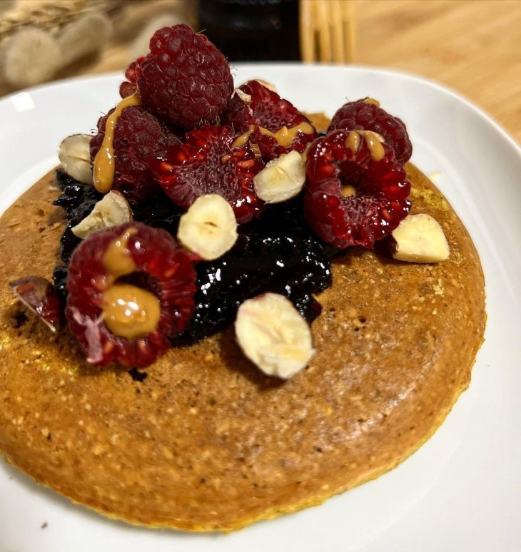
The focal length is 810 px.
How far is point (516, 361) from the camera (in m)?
0.150
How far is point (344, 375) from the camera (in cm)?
13.0
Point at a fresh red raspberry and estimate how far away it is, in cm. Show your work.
Pixel: (148, 276)
Opposite edges: (88, 360), (167, 232)
Size in the image = √((167 − 88)² + (360 − 232)²) = 150 px
True size ≈ 2.2 cm
Distance from the camera = focal length × true size ÷ size in the image = 810 × 2.2 ÷ 150 = 11.9 cm
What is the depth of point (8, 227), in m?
0.153
